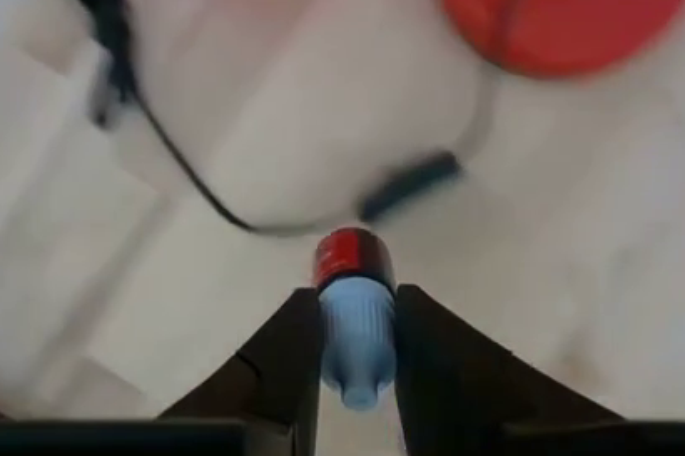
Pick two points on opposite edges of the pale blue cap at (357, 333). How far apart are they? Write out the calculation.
Physical size ≈ 2.4 cm
Edges: (355, 277), (360, 409)
Size in pixels = √((360 - 355)² + (409 - 277)²) = 132 px
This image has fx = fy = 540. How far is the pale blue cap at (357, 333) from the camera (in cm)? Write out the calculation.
Depth = focal length × physical size / size in pixels = 540 × 2.4 / 132 = 9.8 cm
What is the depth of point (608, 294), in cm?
31.8
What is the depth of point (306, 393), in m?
0.068
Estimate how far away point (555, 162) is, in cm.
31.4
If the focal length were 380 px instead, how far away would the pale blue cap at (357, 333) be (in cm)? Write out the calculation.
Depth = focal length × physical size / size in pixels = 380 × 2.4 / 132 = 6.9 cm
